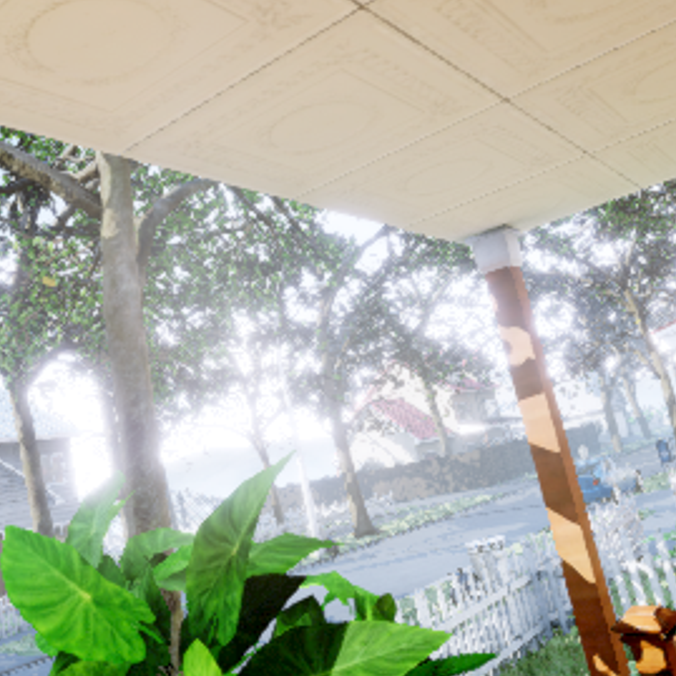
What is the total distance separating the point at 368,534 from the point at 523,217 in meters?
26.8

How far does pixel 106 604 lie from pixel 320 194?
2029 millimetres

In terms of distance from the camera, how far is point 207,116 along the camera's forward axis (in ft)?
8.34

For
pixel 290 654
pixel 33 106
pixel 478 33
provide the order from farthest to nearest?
pixel 478 33, pixel 33 106, pixel 290 654

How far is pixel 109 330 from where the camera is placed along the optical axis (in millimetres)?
8988

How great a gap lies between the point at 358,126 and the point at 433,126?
0.33 meters

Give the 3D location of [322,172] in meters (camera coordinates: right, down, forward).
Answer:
(-0.08, -0.68, 3.26)

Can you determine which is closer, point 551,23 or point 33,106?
point 33,106

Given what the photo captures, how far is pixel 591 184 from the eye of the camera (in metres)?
4.35

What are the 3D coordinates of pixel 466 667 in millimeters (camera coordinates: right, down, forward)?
(471, 1273, 3213)

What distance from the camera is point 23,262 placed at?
12.1m

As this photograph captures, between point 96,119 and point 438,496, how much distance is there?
48453mm

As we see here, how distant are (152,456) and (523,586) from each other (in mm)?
4794

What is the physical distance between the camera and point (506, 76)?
9.17 ft

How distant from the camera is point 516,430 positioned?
75.1m

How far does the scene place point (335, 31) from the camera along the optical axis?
223 centimetres

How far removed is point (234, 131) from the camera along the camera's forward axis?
270 centimetres

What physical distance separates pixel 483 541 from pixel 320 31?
1234cm

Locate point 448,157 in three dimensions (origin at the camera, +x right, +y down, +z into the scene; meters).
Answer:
(0.44, -0.76, 3.43)

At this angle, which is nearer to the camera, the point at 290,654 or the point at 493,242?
the point at 290,654

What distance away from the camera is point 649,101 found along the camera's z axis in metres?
3.36

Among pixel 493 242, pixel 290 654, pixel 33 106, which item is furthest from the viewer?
pixel 493 242

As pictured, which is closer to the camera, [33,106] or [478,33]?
[33,106]
